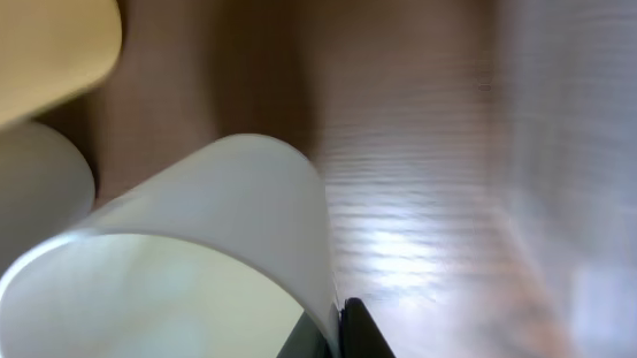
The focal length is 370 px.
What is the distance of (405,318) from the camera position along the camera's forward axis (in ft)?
0.68

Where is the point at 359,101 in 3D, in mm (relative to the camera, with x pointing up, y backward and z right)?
(34, -164, 18)

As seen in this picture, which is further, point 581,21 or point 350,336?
point 581,21

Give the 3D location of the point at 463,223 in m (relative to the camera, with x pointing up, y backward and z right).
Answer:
(-0.022, -0.181, 0.072)

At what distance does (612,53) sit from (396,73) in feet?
0.28

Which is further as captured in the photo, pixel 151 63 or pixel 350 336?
pixel 151 63

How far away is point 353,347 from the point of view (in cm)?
6.6

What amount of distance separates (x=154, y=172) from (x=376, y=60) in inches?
4.69

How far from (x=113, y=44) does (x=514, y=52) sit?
6.53 inches

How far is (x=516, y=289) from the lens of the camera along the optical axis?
0.19 metres

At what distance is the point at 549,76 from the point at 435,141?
0.171ft

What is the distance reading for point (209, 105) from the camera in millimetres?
171

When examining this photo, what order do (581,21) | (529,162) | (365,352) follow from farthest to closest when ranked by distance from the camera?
1. (529,162)
2. (581,21)
3. (365,352)

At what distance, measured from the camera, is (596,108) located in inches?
6.07

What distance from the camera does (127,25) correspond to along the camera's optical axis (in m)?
0.16

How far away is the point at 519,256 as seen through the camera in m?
0.18

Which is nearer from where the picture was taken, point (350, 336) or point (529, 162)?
point (350, 336)

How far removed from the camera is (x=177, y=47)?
0.534ft

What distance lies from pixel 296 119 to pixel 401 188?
59 mm

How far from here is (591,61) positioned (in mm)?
148

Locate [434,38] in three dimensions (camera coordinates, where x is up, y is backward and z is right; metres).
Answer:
(0.057, -0.151, 0.047)

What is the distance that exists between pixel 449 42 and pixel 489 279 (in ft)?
0.40

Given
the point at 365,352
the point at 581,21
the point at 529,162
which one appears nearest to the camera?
the point at 365,352
